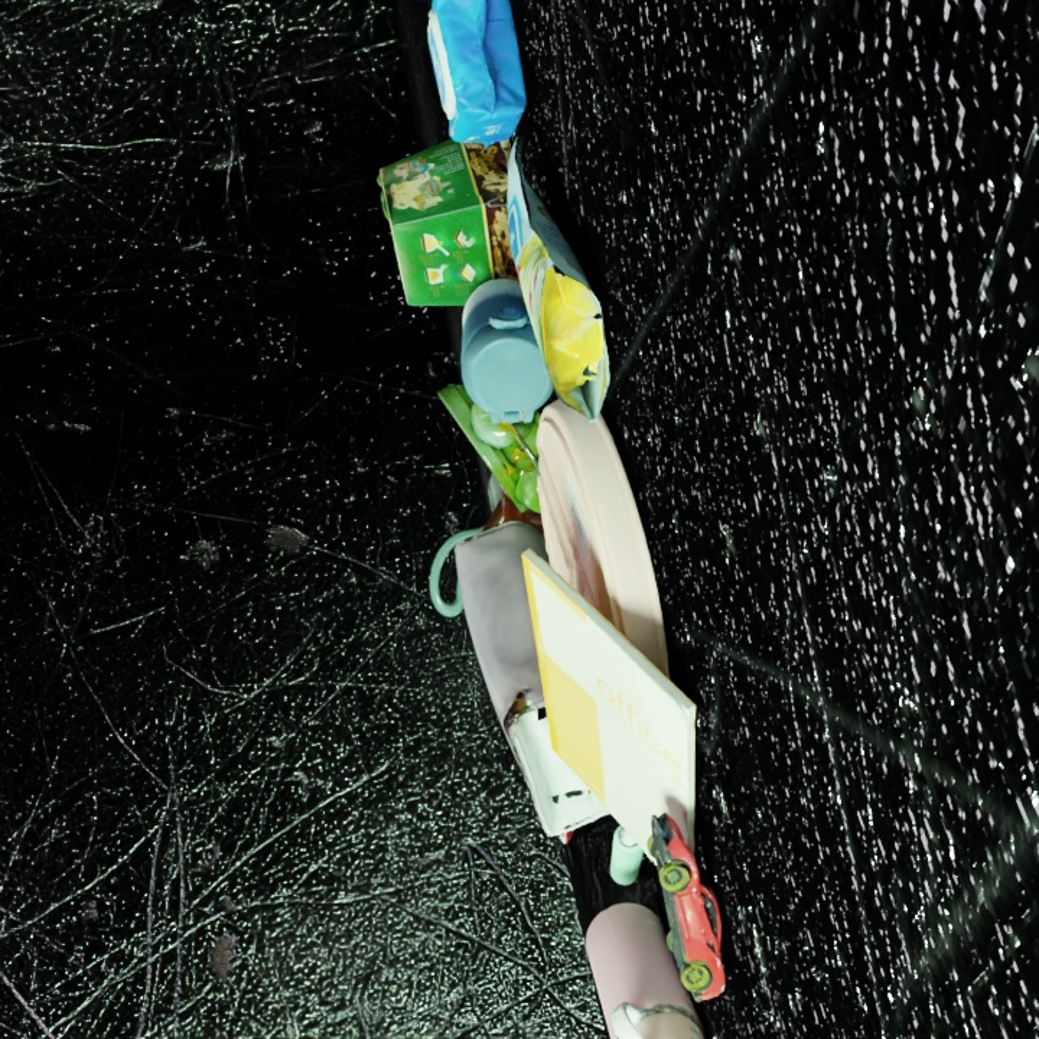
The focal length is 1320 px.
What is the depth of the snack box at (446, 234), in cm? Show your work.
Edge pixels: (447, 140), (447, 307)
True size parallel to the image plane ≈ 13.1 cm
Size in pixels = 307 − 140 = 167 px
Depth = focal length × true size ÷ size in pixels = 1320 × 13.1 ÷ 167 = 103.5 cm
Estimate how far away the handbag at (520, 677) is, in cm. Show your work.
Edge pixels: (492, 527), (563, 837)
True size parallel to the image plane ≈ 24.1 cm
Size in pixels = √((563 − 492)² + (837 − 527)²) = 318 px
Depth = focal length × true size ÷ size in pixels = 1320 × 24.1 ÷ 318 = 100.0 cm
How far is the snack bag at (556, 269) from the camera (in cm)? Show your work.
Edge pixels: (513, 147), (597, 417)
True size parallel to the image plane ≈ 16.9 cm
Size in pixels = √((597 − 513)² + (417 − 147)²) = 283 px
Depth = focal length × true size ÷ size in pixels = 1320 × 16.9 ÷ 283 = 78.8 cm
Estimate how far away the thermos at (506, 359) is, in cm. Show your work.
Edge pixels: (482, 283), (528, 422)
True size parallel to the image plane ≈ 10.1 cm
Size in pixels = √((528 − 482)² + (422 − 283)²) = 146 px
Depth = focal length × true size ÷ size in pixels = 1320 × 10.1 ÷ 146 = 91.3 cm
